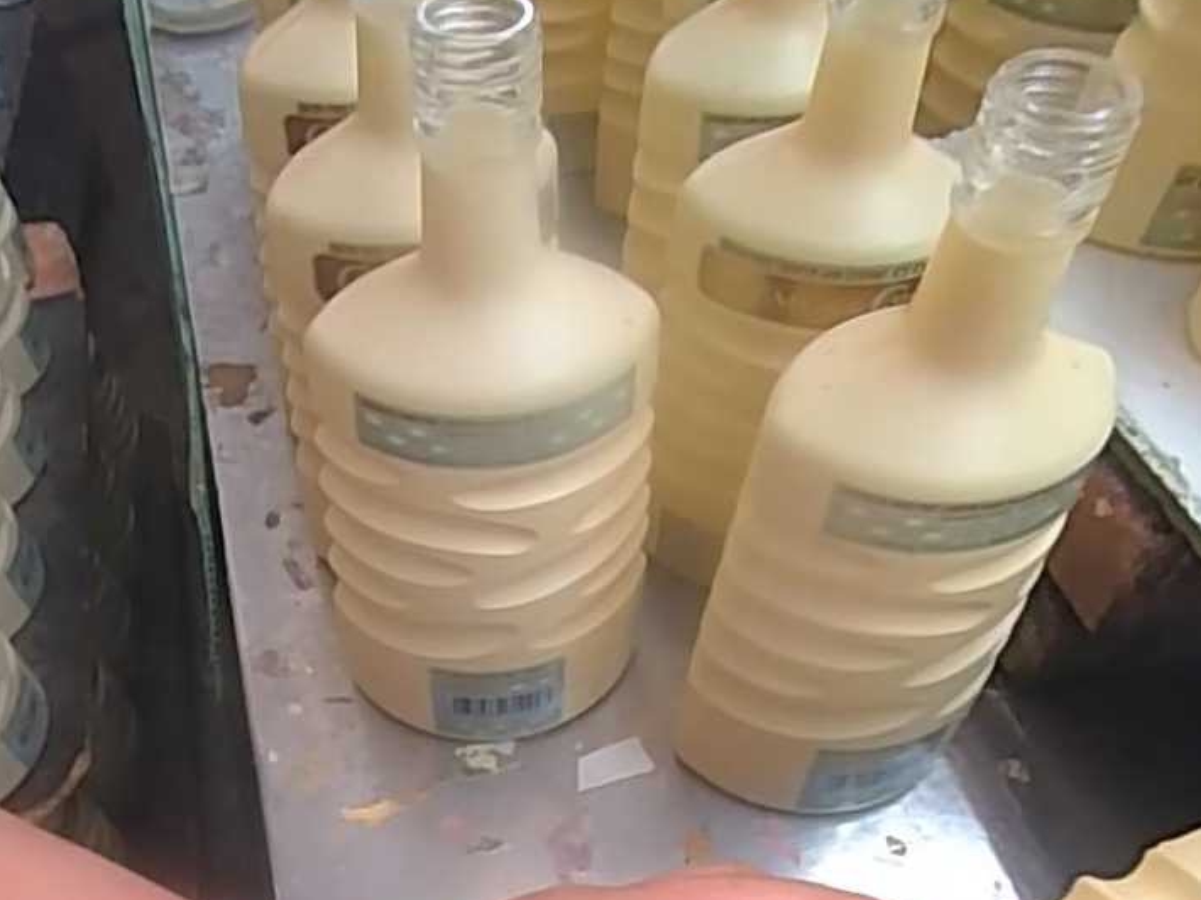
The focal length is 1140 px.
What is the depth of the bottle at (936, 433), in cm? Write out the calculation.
Edge pixels: (1110, 61), (752, 806)
Physical span ≈ 23.6 cm
Span in pixels = √((1110 - 752)² + (806 - 61)²) = 827 px
Distance = focal length × physical span / span in pixels = 1140 × 23.6 / 827 = 32.5 cm
